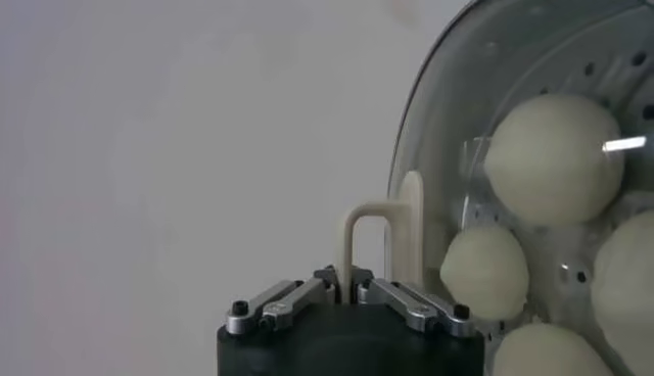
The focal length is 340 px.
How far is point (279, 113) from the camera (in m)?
0.494
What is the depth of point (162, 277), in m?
0.489
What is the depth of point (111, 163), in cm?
48.1
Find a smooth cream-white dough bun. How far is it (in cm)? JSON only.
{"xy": [484, 273], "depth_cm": 24.4}
